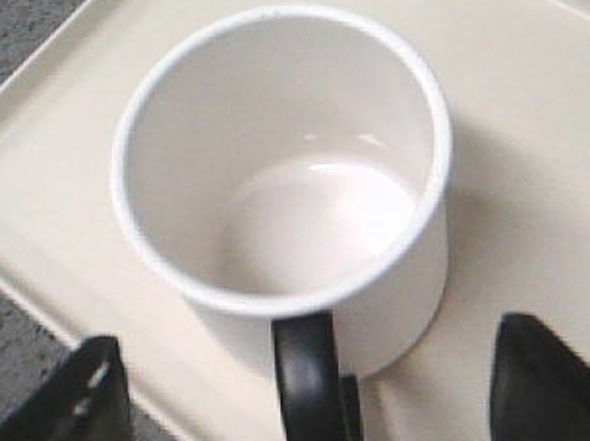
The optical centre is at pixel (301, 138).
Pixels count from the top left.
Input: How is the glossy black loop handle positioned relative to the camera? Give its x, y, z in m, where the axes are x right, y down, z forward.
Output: 0.005, 0.070, 0.236
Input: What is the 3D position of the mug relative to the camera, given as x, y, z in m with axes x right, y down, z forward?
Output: -0.008, 0.011, 0.352
